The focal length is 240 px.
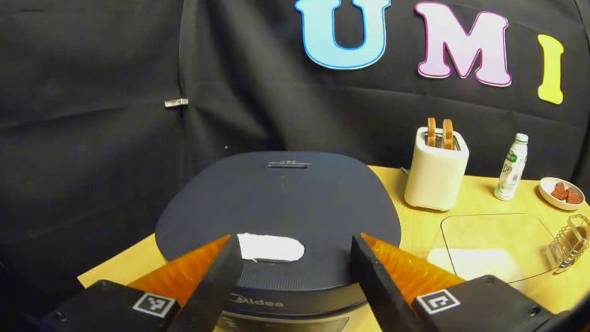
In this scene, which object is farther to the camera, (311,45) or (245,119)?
(245,119)

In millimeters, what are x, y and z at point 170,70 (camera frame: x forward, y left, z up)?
(790, 502, 422)

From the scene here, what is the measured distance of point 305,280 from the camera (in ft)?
0.43

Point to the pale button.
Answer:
[270, 246]

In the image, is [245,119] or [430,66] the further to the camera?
[245,119]

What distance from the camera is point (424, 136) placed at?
51.7 cm

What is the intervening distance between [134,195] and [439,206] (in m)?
0.97

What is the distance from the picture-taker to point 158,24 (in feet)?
2.14

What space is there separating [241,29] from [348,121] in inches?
21.69

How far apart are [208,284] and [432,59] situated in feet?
2.70

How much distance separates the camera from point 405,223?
0.46 m

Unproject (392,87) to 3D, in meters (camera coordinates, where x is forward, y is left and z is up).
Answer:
(0.678, -0.317, 0.277)

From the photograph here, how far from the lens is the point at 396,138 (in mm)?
738

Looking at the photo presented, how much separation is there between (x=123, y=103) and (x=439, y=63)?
1.07 metres

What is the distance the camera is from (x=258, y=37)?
2.393ft

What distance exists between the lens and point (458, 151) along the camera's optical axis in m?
0.42

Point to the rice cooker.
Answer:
(278,206)

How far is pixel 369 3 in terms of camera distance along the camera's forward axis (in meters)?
0.58

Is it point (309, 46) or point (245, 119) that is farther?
point (245, 119)
